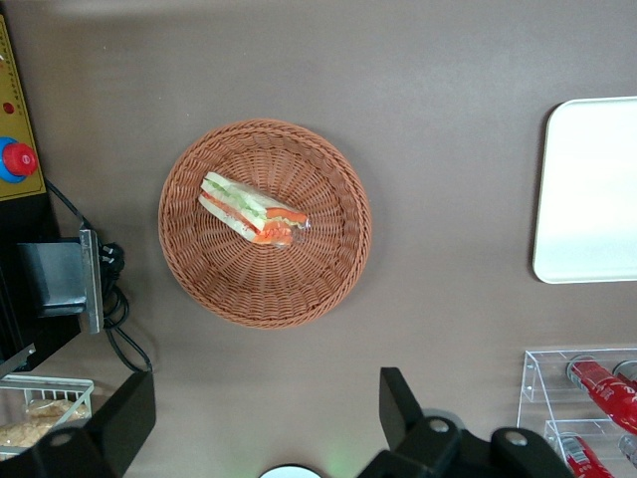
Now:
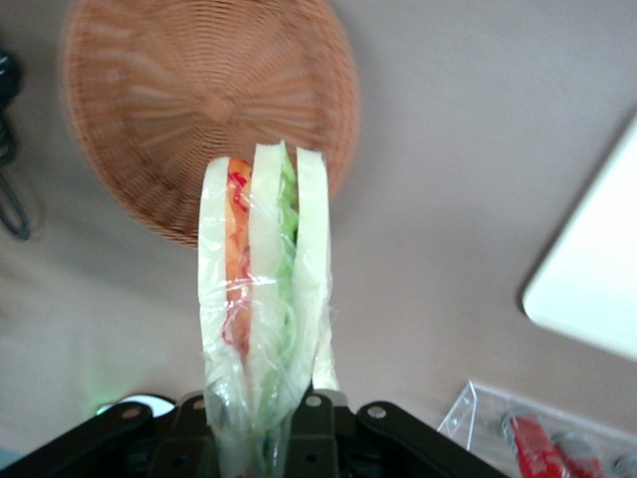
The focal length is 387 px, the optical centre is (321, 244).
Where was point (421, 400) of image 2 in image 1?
[495, 381]
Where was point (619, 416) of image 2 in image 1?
out of view
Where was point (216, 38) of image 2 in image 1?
[250, 180]
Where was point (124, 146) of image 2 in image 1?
[209, 275]
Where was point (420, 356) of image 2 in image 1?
[479, 345]
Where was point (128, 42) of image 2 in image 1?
[193, 205]
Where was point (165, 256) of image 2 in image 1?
[258, 344]
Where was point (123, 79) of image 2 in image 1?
[197, 229]
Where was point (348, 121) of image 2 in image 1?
[361, 200]
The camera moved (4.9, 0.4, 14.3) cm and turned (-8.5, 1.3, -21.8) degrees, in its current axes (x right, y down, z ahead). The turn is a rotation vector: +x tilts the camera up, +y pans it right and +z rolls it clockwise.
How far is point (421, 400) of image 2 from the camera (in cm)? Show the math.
Match in image 1: (495, 381)
Lens distortion: small
Without the rotation = (495, 381) rotated by (8.5, -1.3, 21.8) degrees = (427, 369)
Disparity in y = 369 - 400 = -31 px
Pixels from centre = 369 - 244 = 125 px
Depth = (focal length * move down - pixels from centre * move ahead) / disparity = (387 * 0.4 - 125 * 14.3) / (-31) = (154.8 - 1787.5) / (-31) = -1632.7 / (-31) = 52.7 cm
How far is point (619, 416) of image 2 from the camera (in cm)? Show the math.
Match in image 1: out of view, so can't triangulate
Depth by eye ≈ 50.7 cm
